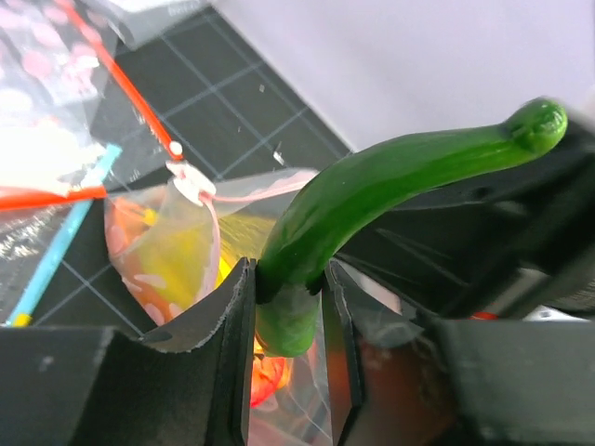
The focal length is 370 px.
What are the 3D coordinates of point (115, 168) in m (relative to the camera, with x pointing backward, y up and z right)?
(-0.419, 0.065, -0.211)

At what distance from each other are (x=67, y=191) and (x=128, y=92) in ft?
0.545

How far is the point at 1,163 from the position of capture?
1.175ft

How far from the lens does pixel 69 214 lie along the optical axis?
14.76 inches

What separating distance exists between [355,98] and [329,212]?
602mm

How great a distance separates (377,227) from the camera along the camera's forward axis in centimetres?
16.8

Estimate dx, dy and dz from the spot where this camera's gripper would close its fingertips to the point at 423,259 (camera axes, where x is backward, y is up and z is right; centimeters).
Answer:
(-2.1, 0.2, 6.2)

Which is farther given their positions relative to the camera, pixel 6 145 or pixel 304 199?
pixel 6 145

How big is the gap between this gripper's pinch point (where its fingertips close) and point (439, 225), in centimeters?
6.8

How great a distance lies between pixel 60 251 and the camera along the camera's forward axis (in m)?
0.360

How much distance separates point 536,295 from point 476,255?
1.13 inches

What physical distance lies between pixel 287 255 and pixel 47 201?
34.7cm

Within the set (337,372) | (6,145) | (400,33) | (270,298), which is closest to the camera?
(337,372)

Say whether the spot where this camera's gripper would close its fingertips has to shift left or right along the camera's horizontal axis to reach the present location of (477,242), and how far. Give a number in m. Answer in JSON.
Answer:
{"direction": "right", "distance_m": 0.082}

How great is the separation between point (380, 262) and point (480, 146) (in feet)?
0.311

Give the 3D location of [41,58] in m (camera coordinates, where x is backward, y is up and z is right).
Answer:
(-0.418, 0.194, -0.298)

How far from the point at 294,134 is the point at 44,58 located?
341mm

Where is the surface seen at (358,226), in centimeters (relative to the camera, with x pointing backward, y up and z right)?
(-11.0, 0.0, 1.8)

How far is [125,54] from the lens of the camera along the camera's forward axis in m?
0.489

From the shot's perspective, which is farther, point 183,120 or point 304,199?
point 183,120

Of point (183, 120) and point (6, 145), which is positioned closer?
point (6, 145)

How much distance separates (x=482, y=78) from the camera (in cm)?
53.4

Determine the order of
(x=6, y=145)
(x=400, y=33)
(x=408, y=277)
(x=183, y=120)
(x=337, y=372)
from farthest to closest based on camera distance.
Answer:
1. (x=400, y=33)
2. (x=183, y=120)
3. (x=6, y=145)
4. (x=408, y=277)
5. (x=337, y=372)

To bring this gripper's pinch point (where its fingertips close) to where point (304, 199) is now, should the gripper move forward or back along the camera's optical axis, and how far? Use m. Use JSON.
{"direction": "back", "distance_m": 0.035}

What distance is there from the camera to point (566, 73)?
0.478 metres

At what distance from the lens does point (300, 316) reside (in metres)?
0.137

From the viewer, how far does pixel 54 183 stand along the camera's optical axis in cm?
36.7
